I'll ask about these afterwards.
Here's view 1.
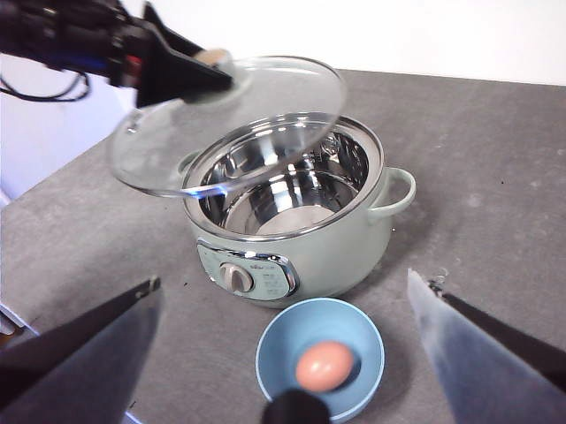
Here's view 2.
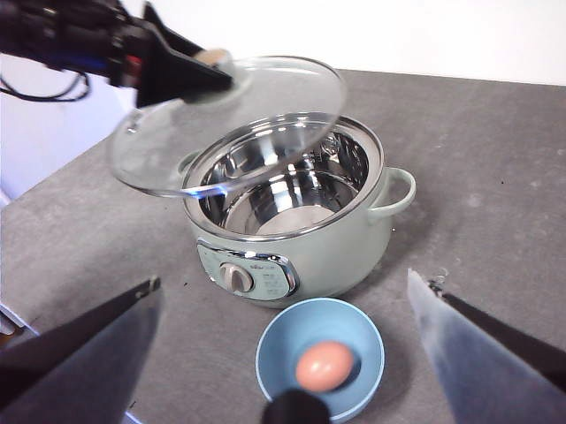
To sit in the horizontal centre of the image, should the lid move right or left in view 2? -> Right.
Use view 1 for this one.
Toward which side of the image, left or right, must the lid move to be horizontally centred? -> Right.
